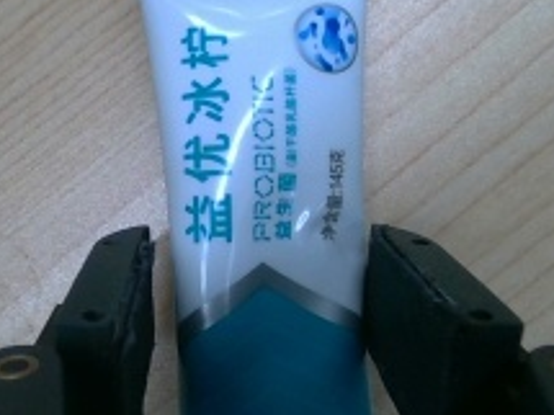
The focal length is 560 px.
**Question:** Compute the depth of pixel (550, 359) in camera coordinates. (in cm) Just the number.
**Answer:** 7.1

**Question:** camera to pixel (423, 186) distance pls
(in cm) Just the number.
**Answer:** 11.6

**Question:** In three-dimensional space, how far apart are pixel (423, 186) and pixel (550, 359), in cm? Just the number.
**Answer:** 5.1

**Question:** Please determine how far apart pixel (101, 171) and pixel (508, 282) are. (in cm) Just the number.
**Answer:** 8.5

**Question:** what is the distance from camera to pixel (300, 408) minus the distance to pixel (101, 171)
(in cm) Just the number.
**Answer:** -3.2

